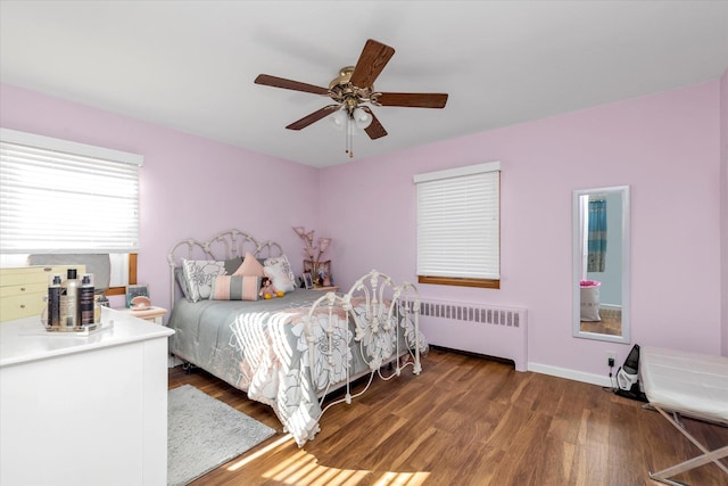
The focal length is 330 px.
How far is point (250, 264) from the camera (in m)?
3.65
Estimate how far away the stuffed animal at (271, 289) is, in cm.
359.6
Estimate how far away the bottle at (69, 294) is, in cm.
124.6
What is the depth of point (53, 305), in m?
1.25
